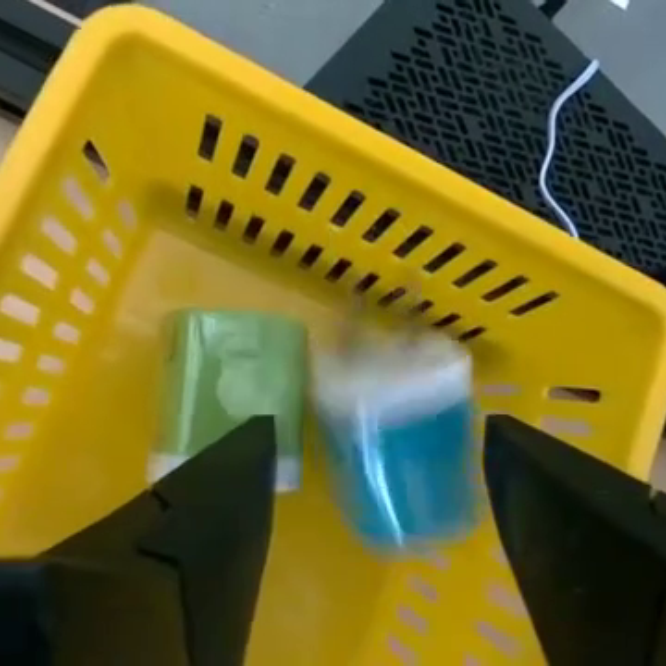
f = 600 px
Query: Compute the x-y correction (tool frame, no approach) needed to point the gripper at the yellow tray at (4, 352).
A: right: 6.5 cm, up: 1.7 cm B: left: 6.5 cm, up: 1.7 cm
Result: B
Query: Give me the range from the camera to the yellow tray at (4, 352).
A: 10.3 cm B: 19.5 cm C: 37.1 cm D: 5.4 cm
Result: A
